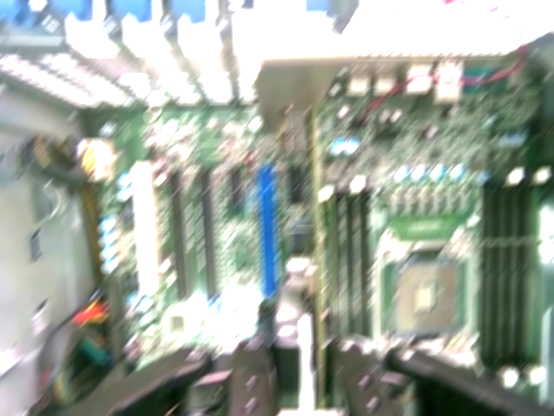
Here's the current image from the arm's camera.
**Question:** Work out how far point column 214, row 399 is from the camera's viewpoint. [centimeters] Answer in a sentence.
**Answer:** The range from the camera to point column 214, row 399 is 9.3cm.

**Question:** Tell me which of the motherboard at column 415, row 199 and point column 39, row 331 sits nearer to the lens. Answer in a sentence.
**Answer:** Measured from the camera, the closer of the motherboard at column 415, row 199 and point column 39, row 331 is point column 39, row 331.

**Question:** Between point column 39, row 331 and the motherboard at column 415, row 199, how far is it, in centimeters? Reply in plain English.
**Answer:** Straight-line distance, the motherboard at column 415, row 199 to point column 39, row 331: 24.7cm.

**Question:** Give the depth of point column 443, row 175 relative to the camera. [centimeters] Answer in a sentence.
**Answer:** The photo places point column 443, row 175 at a depth of 24.3cm.

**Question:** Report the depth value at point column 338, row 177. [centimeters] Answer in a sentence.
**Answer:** The camera is separated from point column 338, row 177 by 24.3cm.

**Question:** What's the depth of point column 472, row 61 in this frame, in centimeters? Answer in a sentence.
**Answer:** Point column 472, row 61 lies at roughly 21.5cm from the camera.

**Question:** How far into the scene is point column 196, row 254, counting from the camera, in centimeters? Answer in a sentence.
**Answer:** The distance from the camera to point column 196, row 254 is 24.0cm.

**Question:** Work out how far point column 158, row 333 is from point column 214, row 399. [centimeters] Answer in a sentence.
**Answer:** The straight-line distance between point column 158, row 333 and point column 214, row 399 is 16.8cm.

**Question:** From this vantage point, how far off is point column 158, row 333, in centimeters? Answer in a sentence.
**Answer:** The camera is separated from point column 158, row 333 by 24.3cm.

